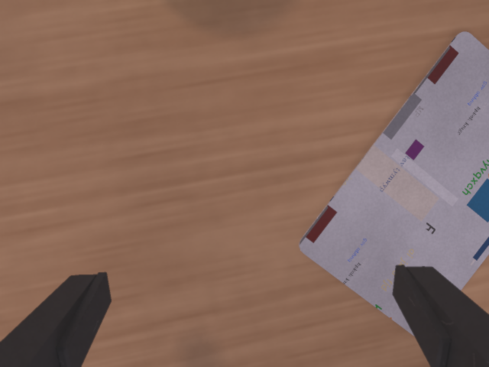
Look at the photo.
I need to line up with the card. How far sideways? From here, 5.3 cm right.
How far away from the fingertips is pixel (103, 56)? 7.7 cm, roughly.
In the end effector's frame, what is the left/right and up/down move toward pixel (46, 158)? Translate 5.9 cm left and 1.9 cm up.
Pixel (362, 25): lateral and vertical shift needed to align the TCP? Move 3.4 cm right and 5.5 cm up.
